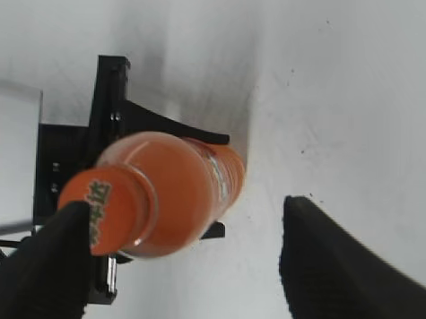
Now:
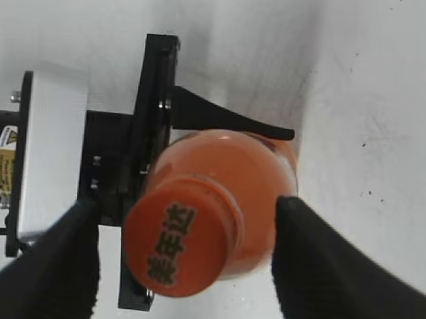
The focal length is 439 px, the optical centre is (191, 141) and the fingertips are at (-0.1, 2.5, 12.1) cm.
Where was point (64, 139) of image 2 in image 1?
[21, 144]
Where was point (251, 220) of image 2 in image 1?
[167, 201]
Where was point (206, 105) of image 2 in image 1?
[150, 115]
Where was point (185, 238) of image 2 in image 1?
[103, 207]
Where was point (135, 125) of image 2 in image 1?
[90, 135]
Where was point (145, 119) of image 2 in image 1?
[99, 130]
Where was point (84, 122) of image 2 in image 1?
[38, 130]
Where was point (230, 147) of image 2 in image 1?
[154, 143]
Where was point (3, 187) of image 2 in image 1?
out of view
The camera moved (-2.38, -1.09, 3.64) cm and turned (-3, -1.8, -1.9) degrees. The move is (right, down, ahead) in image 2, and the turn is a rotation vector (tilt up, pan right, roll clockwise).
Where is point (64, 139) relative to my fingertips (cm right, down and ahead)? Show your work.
In image 1: (21, 144)
Lens distortion: small
With the camera's turn undone = (21, 144) rotated by (3, 1.8, 1.9) degrees = (37, 116)
Shift in x = 37 - 64 = -27 px
Pixels from centre = 37 - 191 = -154 px
Depth = (focal length * move right - pixels from centre * move ahead) / shift = (439 * (-2.38) - (-154) * 3.64) / (-27) = (-1044.82 - (-560.56)) / (-27) = -484.26 / (-27) = 17.9 cm
Right of the camera = (x - centre x) * depth / focal length = (64 - 191) * 17.9 / 439 = -5.2 cm
Down from the camera = (y - centre y) * depth / focal length = (139 - 141) * 17.9 / 439 = -0.1 cm
From the fingertips = (right, down, depth) - fingertips = (-5.2, -0.1, 17.9) - (-0.1, 2.5, 12.1) = (-5.1, -2.6, 5.8) cm
Between the fingers? no
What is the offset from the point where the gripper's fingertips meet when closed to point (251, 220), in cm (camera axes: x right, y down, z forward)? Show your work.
In image 1: (167, 201)
Lens distortion: small
With the camera's turn undone = (167, 201) rotated by (3, 1.8, 1.9) degrees = (179, 177)
Shift in x = 179 - 251 = -72 px
Pixels from centre = 179 - 191 = -12 px
Depth = (focal length * move right - pixels from centre * move ahead) / shift = (439 * (-2.38) - (-12) * 3.64) / (-72) = (-1044.82 - (-43.68)) / (-72) = -1001.14 / (-72) = 13.9 cm
Right of the camera = (x - centre x) * depth / focal length = (251 - 191) * 13.9 / 439 = 1.9 cm
Down from the camera = (y - centre y) * depth / focal length = (220 - 141) * 13.9 / 439 = 2.5 cm
From the fingertips = (right, down, depth) - fingertips = (1.9, 2.5, 13.9) - (-0.1, 2.5, 12.1) = (2.0, 0.0, 1.8) cm
Between the fingers? maybe
